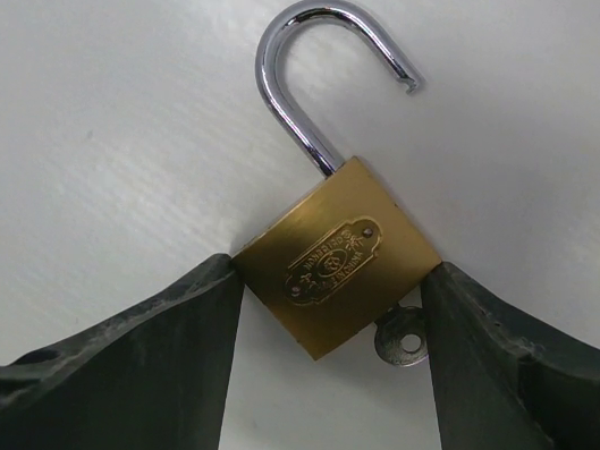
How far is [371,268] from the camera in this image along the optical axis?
138 mm

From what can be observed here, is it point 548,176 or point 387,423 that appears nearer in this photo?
point 548,176

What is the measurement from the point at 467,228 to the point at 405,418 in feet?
0.220

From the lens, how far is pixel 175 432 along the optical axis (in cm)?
9.1

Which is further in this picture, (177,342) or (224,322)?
(224,322)

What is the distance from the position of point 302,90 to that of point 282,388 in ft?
0.315

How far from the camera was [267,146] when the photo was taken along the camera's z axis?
0.478 ft

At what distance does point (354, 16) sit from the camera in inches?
5.17

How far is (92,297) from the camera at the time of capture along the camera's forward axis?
0.167 m

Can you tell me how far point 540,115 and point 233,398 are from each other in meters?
0.132

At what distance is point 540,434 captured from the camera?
61 mm

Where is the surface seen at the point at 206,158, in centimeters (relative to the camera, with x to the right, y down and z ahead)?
(-2.8, -2.0, 14.9)

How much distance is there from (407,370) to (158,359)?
98 mm

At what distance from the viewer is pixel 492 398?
3.12 inches

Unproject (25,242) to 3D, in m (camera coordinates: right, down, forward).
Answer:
(-0.088, 0.005, 0.166)

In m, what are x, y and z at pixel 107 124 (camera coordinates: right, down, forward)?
(-0.058, -0.031, 0.152)

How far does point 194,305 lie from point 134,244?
0.215ft

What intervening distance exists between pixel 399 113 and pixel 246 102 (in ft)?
0.146

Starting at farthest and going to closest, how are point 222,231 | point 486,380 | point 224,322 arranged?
point 222,231
point 224,322
point 486,380

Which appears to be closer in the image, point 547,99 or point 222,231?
point 547,99

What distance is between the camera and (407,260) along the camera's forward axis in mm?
138

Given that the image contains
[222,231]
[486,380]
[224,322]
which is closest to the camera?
[486,380]

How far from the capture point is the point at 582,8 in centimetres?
12.3
